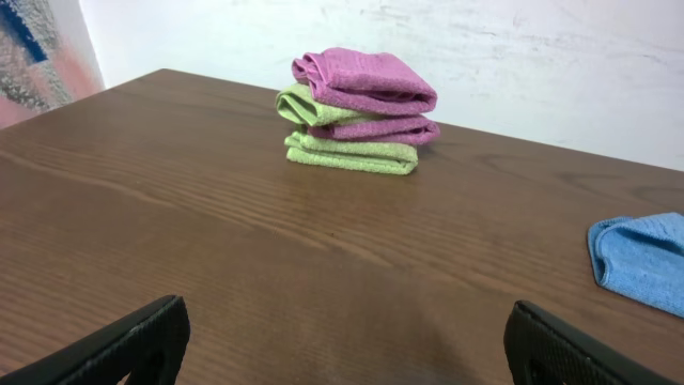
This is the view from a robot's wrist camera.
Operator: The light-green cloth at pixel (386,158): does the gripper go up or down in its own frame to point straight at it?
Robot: down
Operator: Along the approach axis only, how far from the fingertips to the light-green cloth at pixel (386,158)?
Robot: 33.1 centimetres
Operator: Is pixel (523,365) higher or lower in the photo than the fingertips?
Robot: lower
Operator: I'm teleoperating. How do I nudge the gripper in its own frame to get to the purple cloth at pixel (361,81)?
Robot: 1.8 centimetres to the right, 1.6 centimetres up, 31.2 centimetres forward
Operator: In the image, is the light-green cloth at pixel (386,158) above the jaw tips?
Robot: yes
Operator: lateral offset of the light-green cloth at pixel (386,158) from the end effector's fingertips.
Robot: 5.0 centimetres to the right
